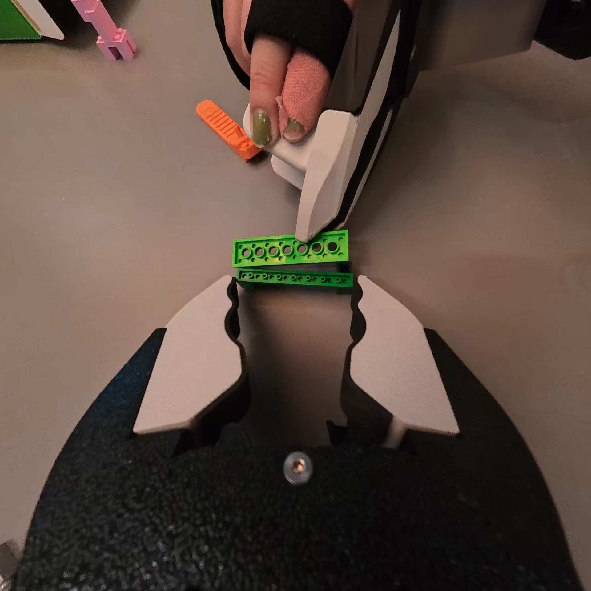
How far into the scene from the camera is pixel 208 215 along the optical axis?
0.17m

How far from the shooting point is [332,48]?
9.6 centimetres

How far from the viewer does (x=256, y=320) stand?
0.475 feet

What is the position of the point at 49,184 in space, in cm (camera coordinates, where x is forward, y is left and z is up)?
(19.0, 18.9, 8.5)

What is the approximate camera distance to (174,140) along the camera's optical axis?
191mm

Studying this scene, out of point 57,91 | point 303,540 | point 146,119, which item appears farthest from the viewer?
point 57,91

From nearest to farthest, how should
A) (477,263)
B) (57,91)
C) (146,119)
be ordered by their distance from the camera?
(477,263) < (146,119) < (57,91)

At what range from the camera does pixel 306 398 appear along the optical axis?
131mm

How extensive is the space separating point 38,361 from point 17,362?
14mm

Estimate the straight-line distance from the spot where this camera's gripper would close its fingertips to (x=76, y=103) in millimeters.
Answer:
257

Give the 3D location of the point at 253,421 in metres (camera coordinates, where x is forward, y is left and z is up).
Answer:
(0.130, 0.022, -0.066)

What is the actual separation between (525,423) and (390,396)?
10.4cm

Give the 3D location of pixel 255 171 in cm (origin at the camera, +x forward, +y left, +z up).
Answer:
(17.6, 2.8, 8.8)

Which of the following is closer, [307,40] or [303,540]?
[303,540]

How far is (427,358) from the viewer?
0.08 m

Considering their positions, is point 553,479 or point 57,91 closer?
point 553,479

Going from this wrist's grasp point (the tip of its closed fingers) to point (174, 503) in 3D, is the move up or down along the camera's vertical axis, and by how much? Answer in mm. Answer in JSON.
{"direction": "down", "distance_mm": 47}

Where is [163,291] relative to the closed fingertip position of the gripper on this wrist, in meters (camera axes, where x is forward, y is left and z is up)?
(0.012, 0.083, -0.007)

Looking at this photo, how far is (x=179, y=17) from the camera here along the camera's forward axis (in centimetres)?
23.6

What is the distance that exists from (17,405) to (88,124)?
21.5 centimetres

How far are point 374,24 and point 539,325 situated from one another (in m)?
0.15

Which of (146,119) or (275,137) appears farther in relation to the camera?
(146,119)

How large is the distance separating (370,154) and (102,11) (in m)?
0.26

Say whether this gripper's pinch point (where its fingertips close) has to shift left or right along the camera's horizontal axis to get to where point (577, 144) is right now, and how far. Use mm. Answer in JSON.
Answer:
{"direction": "right", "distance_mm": 179}

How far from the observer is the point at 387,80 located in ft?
0.36

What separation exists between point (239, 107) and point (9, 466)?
0.890 feet

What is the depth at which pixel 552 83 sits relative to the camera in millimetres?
173
